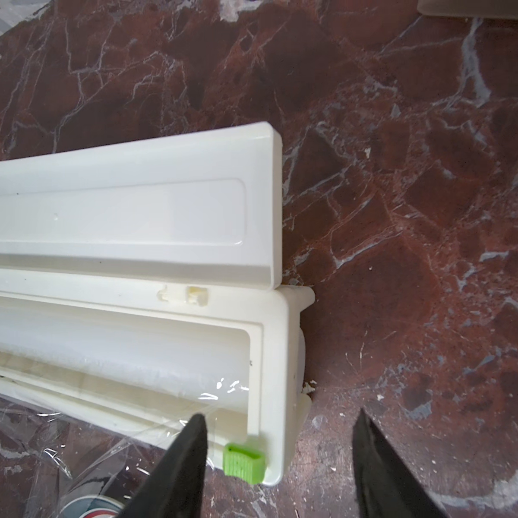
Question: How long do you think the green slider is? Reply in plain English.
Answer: Around 0.022 m, longest side.

